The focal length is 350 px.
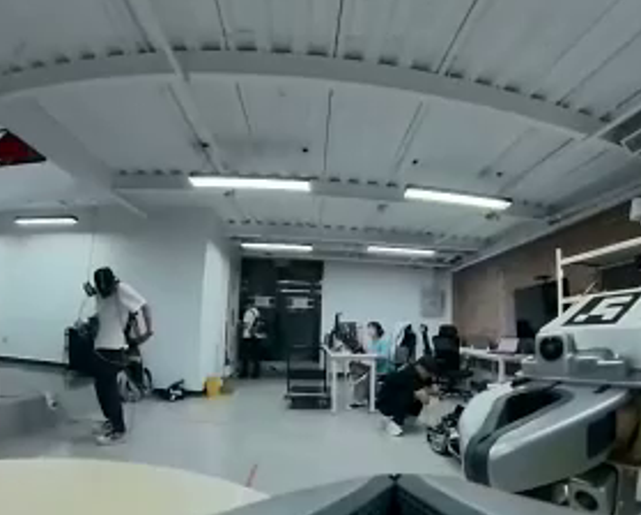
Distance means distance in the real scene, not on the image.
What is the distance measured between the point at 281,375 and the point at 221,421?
184.5cm

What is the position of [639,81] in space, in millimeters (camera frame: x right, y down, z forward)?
(2120, -1374, 1727)

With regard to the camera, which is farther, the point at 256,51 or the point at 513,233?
the point at 513,233

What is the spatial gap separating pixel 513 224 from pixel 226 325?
4462 mm

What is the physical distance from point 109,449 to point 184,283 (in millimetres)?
2621

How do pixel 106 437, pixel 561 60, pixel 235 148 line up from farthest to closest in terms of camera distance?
pixel 235 148 → pixel 106 437 → pixel 561 60

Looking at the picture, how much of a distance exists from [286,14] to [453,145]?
1.906 meters

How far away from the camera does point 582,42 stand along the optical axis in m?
1.639

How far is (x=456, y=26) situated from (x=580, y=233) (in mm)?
3072

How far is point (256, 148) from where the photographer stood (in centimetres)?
358.9

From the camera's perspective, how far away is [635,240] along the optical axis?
2.229 m

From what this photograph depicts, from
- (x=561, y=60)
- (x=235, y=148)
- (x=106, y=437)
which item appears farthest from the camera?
(x=235, y=148)

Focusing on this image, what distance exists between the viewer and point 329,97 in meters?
2.691

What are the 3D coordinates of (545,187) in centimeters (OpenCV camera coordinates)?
(255.7, -91.2, 352.1)

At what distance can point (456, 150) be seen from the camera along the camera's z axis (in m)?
3.168

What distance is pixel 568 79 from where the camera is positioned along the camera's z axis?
6.478 ft

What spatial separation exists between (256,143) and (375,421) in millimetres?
3178

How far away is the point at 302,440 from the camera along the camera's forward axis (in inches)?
117.75

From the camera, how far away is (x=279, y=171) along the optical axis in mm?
4092

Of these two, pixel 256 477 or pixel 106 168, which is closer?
pixel 256 477

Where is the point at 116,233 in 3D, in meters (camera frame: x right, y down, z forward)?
(-2.930, -0.402, 4.933)

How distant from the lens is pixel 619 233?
2.930 metres

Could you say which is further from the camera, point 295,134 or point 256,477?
point 295,134
